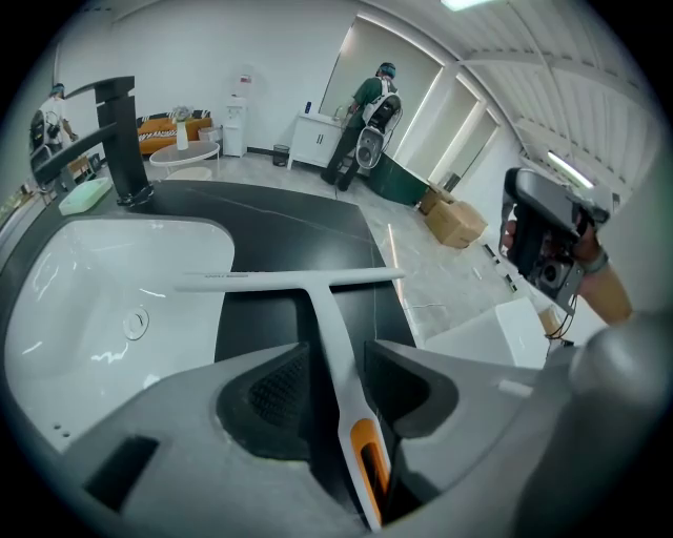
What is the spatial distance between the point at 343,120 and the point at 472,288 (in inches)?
121.32

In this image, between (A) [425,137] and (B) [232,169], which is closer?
(B) [232,169]

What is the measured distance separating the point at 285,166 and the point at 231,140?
36.42 inches

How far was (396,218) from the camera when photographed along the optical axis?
226.5cm

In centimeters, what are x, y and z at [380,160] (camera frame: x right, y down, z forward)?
(73.2, -172.3, 231.4)

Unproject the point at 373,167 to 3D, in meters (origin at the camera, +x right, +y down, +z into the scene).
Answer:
(0.663, -1.689, 2.496)

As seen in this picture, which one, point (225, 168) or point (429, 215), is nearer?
point (225, 168)

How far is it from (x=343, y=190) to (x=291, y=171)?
2.664ft

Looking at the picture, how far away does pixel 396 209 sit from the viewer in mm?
2482

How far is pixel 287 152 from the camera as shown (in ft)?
6.58

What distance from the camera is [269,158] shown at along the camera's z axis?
2187 millimetres

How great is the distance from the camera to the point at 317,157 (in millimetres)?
2018

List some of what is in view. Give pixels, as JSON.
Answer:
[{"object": "squeegee", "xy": [324, 310]}]

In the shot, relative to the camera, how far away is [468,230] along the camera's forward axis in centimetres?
216.8

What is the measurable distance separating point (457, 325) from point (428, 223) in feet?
6.15

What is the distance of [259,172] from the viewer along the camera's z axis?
71.30 inches

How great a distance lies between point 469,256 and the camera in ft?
8.11

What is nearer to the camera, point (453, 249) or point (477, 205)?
point (453, 249)
